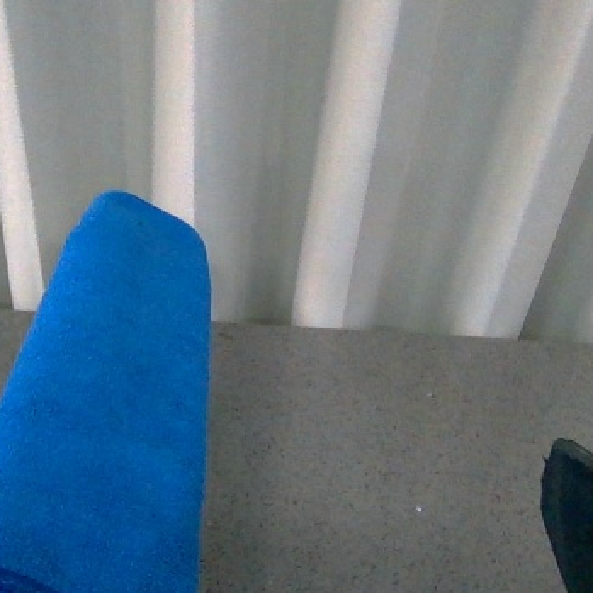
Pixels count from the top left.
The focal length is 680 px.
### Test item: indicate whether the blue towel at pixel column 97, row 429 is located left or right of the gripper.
left

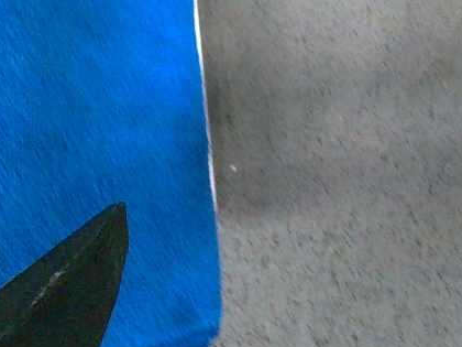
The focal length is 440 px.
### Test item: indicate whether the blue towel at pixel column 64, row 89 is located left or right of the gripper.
left

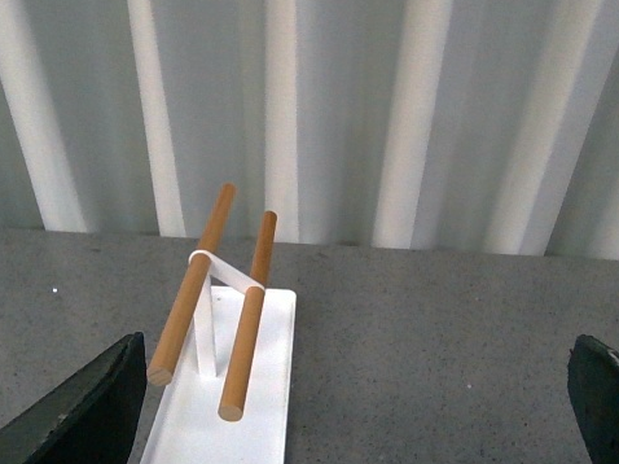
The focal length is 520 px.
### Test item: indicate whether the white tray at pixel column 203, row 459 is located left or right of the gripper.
left

